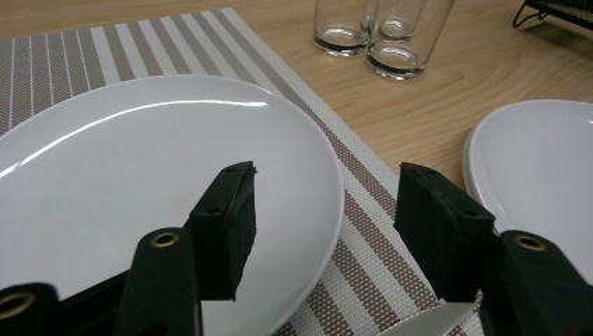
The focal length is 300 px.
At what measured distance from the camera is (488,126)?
0.205 meters

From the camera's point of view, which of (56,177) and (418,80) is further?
(418,80)

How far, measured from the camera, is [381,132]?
0.230 metres

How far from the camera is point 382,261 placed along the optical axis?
0.528 ft

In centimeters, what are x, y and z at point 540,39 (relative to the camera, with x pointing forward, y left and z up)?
(36.0, -29.0, 15.4)

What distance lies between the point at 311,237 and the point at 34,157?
17.1 cm

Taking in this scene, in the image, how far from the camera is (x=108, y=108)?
210mm

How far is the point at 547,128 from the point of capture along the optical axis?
22.6 cm

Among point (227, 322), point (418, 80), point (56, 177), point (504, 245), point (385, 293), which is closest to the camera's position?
point (504, 245)

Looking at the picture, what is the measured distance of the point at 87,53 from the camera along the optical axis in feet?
0.906

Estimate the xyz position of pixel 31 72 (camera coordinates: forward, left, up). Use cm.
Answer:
(25.1, 22.2, 8.1)

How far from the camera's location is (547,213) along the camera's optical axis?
0.182 metres

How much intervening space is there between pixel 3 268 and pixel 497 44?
45.9 cm

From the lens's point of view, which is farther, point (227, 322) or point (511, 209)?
point (511, 209)

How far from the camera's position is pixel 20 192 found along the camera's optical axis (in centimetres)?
16.5

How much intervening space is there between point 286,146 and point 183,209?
0.243 ft

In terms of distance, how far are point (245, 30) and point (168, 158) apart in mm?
200
